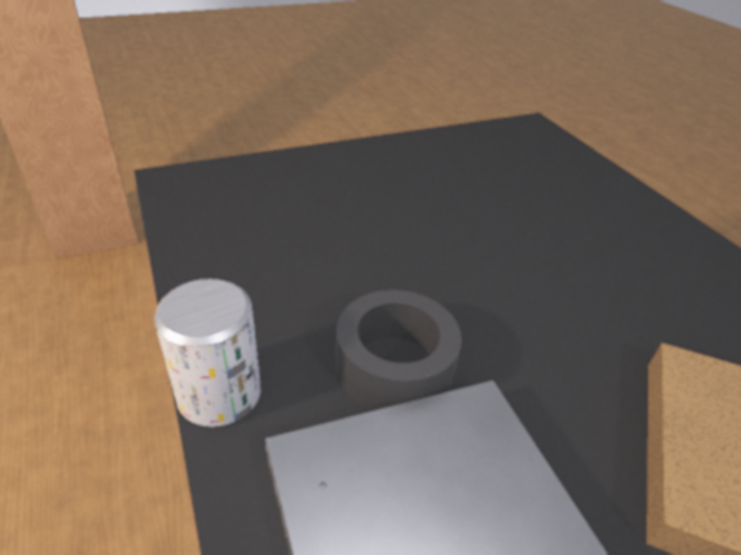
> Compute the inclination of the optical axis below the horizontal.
roughly 40°
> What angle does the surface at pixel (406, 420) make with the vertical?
roughly 90°
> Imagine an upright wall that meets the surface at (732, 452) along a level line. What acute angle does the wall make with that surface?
roughly 90°
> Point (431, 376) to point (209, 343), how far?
roughly 18.6 centimeters
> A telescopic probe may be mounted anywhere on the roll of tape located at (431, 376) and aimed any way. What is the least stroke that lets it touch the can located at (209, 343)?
roughly 7.3 centimeters
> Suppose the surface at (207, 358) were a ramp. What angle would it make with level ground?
roughly 90°
